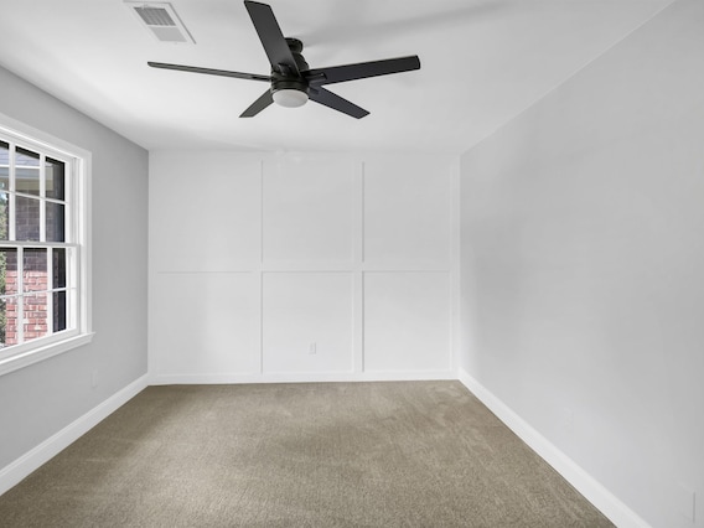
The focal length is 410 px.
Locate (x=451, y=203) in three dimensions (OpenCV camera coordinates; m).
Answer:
(1.12, -0.67, 4.61)

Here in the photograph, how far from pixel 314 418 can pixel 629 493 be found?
2.27 m

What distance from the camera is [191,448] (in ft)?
9.88

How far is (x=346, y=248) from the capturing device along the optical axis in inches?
180

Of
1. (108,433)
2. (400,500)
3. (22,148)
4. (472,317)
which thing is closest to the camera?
(400,500)

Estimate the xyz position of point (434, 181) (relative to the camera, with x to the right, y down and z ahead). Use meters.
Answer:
(0.92, -0.92, 4.61)

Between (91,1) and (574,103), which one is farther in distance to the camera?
(574,103)

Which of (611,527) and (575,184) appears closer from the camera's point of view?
(611,527)

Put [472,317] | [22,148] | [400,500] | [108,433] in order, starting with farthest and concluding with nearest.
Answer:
[472,317] → [108,433] → [22,148] → [400,500]

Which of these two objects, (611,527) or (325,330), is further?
(325,330)

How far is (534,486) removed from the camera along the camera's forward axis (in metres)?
2.49

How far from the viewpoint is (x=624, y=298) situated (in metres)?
2.11

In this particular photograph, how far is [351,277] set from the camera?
457 centimetres

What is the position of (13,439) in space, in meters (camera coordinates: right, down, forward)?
(-2.05, 1.06, 2.52)

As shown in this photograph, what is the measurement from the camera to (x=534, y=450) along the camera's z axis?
9.63 ft

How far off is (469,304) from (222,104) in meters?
2.99

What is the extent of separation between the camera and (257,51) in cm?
225

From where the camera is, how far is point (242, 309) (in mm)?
4495

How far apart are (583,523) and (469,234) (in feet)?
9.01

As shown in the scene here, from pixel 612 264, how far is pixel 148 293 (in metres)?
4.24

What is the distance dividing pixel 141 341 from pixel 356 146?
301cm

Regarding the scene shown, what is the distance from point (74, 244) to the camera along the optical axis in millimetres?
3240

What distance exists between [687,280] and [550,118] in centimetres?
148
